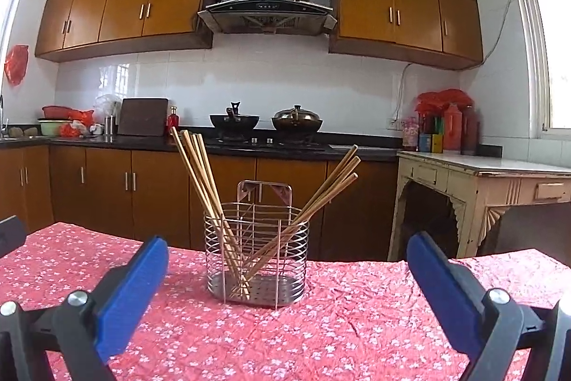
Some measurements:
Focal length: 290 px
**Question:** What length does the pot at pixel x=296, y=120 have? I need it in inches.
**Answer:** around 12.2 in

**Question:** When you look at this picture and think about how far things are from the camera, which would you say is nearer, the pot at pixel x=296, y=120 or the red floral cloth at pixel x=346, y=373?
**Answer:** The red floral cloth.

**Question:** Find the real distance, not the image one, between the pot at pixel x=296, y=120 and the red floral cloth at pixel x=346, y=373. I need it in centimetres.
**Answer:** About 155.2 cm, straight-line.

